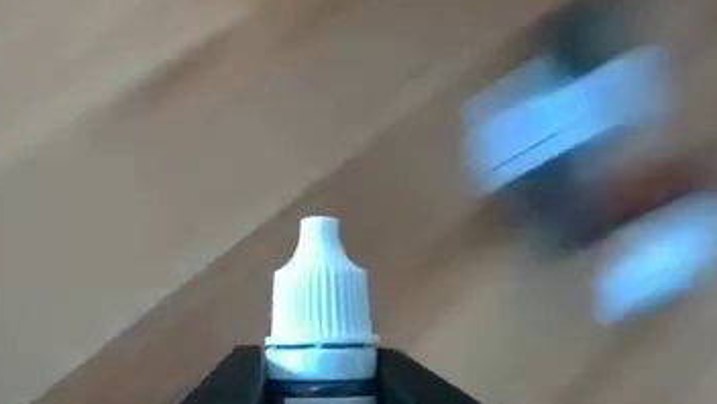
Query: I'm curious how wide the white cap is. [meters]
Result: 0.014 m
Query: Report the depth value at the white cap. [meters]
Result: 0.098 m
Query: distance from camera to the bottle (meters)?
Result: 0.095 m
